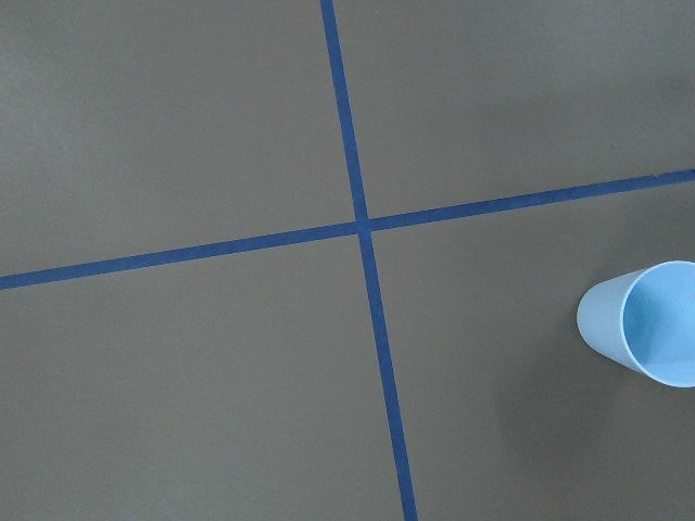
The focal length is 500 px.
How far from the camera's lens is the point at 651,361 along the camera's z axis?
0.347 m

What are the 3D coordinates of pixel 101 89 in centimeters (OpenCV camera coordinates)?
(-19.5, -13.7, 39.8)

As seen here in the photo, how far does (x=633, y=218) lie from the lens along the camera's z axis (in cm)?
39.5

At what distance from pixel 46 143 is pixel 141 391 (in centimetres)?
20.8

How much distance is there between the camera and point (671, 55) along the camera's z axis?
1.318ft

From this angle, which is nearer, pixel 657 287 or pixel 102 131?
pixel 657 287

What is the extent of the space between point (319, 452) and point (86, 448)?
6.98 inches

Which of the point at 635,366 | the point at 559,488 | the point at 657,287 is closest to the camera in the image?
the point at 635,366

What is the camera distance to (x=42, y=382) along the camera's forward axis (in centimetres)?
38.5

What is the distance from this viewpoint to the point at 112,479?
38.1cm

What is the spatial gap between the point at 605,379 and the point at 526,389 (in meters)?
0.062

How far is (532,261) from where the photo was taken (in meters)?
0.392

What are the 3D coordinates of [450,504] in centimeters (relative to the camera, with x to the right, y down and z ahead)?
(7.8, 18.3, 38.2)

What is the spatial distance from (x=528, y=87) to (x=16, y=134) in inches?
15.97

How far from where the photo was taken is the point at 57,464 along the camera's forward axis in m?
0.381

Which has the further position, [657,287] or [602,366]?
[602,366]

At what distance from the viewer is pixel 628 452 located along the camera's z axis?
0.384 meters

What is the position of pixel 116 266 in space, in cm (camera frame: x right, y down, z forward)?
(-17.9, 0.3, 39.0)

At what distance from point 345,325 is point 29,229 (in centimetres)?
25.7

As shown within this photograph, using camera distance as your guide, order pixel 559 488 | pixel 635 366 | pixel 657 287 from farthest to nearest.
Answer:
1. pixel 559 488
2. pixel 657 287
3. pixel 635 366

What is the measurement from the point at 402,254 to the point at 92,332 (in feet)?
0.807

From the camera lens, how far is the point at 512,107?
15.72 inches

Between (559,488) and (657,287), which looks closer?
(657,287)
